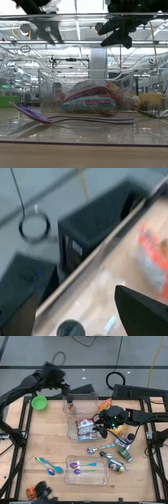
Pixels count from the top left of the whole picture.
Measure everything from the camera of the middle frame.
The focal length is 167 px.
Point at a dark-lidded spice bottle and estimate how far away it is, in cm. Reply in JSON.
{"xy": [70, 334], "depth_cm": 25.0}
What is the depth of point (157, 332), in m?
0.066
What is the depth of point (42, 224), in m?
1.606
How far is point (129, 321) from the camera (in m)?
0.087
